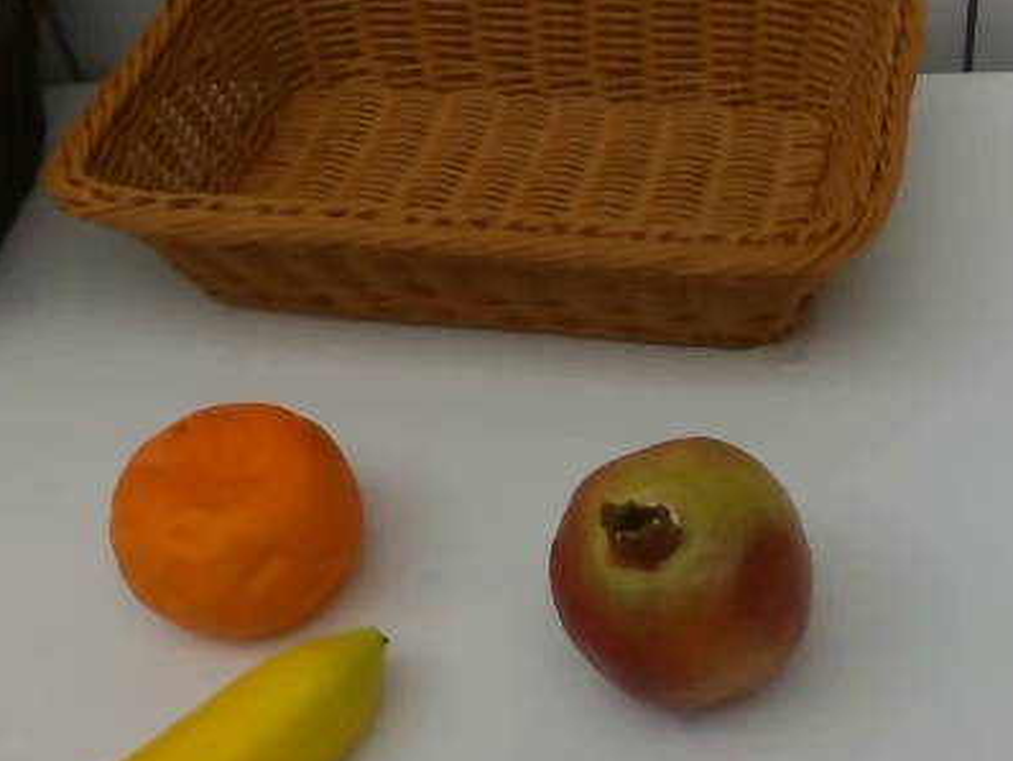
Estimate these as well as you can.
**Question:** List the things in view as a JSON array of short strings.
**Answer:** ["wicker basket", "round orange fruit", "round red and yellow-green fruit", "yellow banana-like fruit", "white surface", "dark object at the left edge"]

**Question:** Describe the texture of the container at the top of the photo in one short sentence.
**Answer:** It has a woven wicker texture with a twisted, rope-like rim.

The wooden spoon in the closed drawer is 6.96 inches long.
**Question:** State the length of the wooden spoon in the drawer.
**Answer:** 6.96 inches

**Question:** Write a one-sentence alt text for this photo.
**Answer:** Three pieces of fruit lie on a white surface in front of an empty wicker basket.

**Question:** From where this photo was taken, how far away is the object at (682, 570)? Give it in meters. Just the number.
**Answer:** 0.397

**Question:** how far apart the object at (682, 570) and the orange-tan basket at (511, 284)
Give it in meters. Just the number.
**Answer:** 0.178

